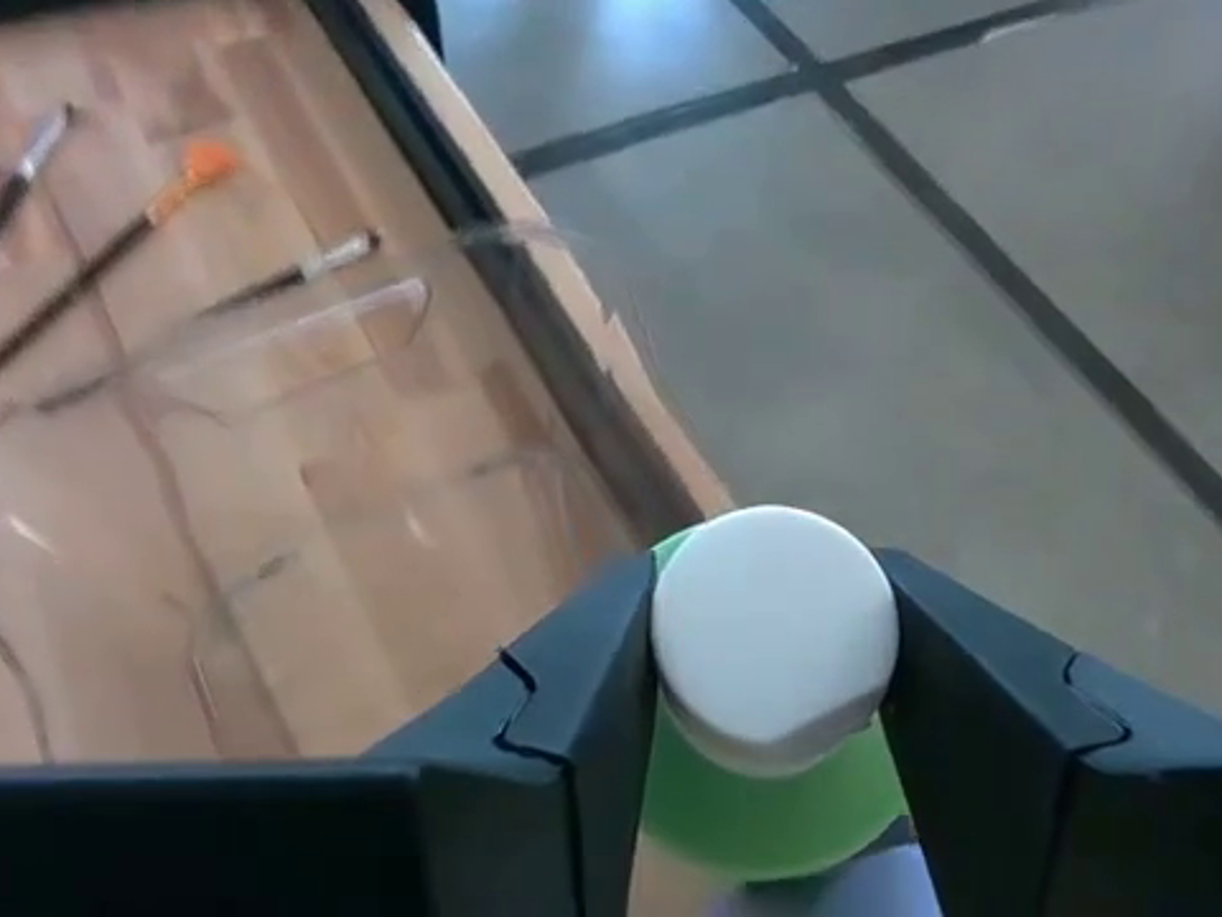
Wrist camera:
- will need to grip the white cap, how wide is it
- About 2.7 cm
